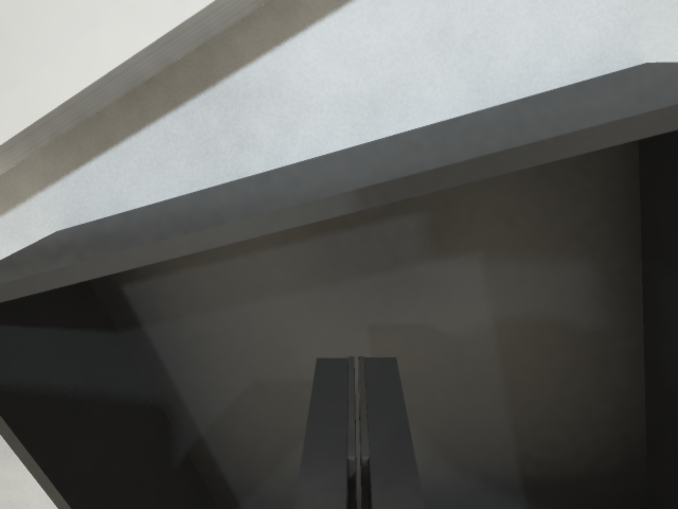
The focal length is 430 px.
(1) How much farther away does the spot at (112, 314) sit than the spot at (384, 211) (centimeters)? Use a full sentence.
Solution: How much farther the spot at (112, 314) is than the spot at (384, 211) from the camera: 2.2 centimeters.
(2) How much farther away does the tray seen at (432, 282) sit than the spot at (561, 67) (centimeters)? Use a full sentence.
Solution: How much farther the tray seen at (432, 282) is than the spot at (561, 67) from the camera: 2.3 centimeters.
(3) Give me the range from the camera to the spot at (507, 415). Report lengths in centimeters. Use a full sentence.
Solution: Looking through the camera, the spot at (507, 415) is about 14.5 centimeters away.
